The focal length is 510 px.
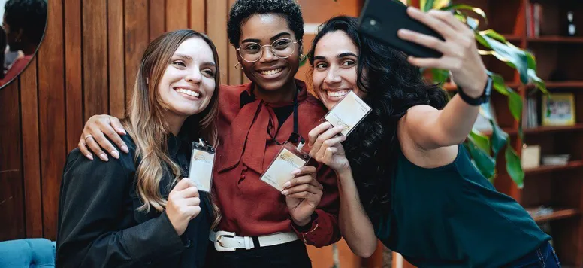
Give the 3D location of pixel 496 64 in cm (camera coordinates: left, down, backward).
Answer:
(-186, -63, -460)

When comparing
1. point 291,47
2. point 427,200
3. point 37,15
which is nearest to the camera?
point 427,200

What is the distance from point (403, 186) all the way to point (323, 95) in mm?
382

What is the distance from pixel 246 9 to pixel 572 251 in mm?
4751

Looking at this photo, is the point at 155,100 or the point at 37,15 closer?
the point at 155,100

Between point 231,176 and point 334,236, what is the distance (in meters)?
0.41

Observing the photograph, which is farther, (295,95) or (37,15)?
(37,15)

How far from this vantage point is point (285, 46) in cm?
174

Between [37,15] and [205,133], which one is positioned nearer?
[205,133]

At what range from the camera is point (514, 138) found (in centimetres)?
456

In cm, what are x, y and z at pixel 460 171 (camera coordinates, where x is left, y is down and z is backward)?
(-47, 10, -143)

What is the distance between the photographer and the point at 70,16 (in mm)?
2215

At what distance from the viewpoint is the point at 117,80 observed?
7.68 ft

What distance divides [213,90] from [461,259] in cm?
92

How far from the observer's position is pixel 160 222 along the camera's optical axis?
1.34 metres

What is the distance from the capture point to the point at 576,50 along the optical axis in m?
5.14

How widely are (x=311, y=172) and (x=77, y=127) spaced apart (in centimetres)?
126

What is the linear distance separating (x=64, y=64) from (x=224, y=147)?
981 mm

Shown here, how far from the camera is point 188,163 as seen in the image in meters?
1.61

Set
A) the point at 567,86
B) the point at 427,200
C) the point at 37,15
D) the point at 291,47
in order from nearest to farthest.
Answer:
the point at 427,200 → the point at 291,47 → the point at 37,15 → the point at 567,86

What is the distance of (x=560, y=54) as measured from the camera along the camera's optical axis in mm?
5254

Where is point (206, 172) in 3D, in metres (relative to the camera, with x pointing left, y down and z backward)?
(0.23, 0.11, -1.38)

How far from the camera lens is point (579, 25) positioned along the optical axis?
5086 millimetres
